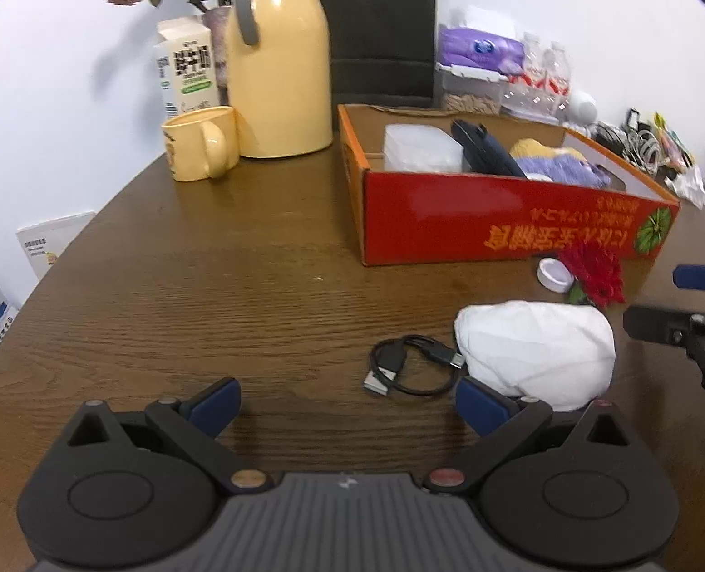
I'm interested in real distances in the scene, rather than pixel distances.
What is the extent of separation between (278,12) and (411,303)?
364 mm

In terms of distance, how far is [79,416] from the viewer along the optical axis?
0.067 m

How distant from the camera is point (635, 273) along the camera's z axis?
238 mm

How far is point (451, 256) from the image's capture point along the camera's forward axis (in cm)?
23.5

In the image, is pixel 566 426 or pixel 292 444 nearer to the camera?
pixel 566 426

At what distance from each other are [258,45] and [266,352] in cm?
35.3

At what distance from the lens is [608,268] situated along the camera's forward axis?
7.58 inches

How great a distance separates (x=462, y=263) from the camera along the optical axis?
0.240m

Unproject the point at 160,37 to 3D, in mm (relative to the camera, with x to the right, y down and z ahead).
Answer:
(-287, -378, 345)

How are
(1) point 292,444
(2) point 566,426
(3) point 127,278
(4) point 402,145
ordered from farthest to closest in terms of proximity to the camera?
(3) point 127,278, (4) point 402,145, (1) point 292,444, (2) point 566,426

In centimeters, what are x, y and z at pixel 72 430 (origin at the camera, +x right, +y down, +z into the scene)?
(-7.5, 3.8, 6.1)

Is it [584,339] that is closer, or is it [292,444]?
[292,444]

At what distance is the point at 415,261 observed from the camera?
0.774 ft

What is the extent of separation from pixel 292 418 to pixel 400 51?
0.537 metres

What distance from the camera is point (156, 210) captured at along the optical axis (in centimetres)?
32.4

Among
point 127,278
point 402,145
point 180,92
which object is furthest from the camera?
point 180,92

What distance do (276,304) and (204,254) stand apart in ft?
0.302

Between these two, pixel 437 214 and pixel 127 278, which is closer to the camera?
pixel 437 214

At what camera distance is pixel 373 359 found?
0.169 meters

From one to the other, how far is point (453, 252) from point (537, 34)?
0.636m

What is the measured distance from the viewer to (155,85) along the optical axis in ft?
1.739

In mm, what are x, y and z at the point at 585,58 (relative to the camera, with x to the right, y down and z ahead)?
(523, -516, 493)

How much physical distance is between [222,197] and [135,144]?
505mm
